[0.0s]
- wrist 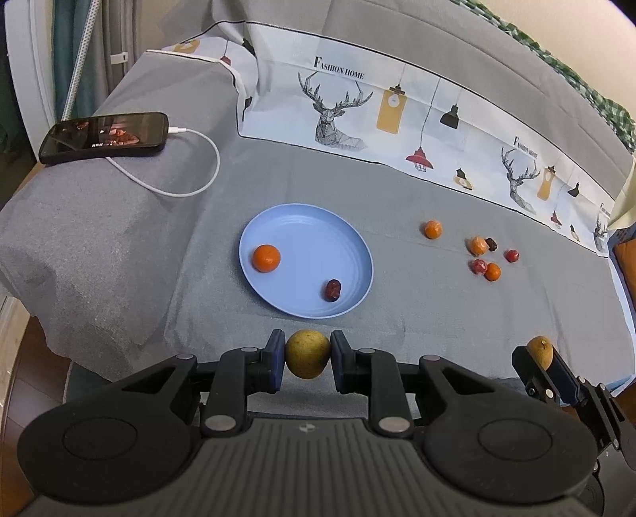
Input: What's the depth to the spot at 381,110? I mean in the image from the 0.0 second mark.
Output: Roughly 65.7 centimetres from the viewpoint.
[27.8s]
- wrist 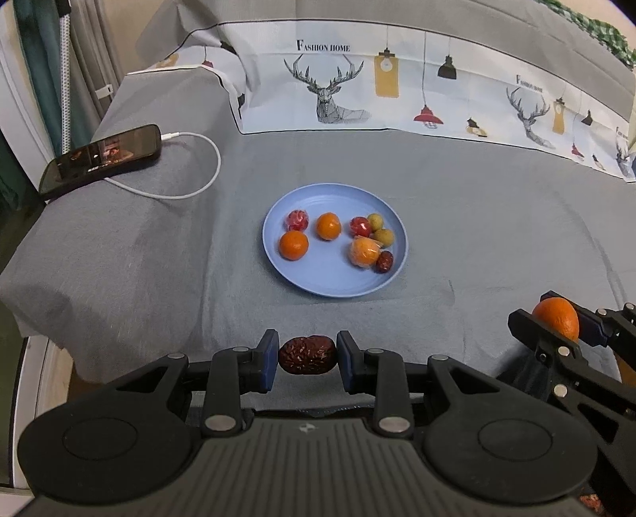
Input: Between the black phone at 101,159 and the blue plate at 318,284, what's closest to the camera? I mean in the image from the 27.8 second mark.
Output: Should be the black phone.
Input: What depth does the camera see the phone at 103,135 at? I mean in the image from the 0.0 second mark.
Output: Roughly 25.6 centimetres.
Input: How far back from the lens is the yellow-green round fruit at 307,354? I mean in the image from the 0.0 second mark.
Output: 12.3 centimetres.
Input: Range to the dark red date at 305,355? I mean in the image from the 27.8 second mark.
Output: Estimated at 13.4 centimetres.
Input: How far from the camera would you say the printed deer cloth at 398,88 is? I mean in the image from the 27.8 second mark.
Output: Around 61.3 centimetres.
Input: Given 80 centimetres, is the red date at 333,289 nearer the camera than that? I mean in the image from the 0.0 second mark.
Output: Yes
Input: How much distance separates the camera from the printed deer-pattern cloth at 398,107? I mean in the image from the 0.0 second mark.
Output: Close to 65.3 centimetres.
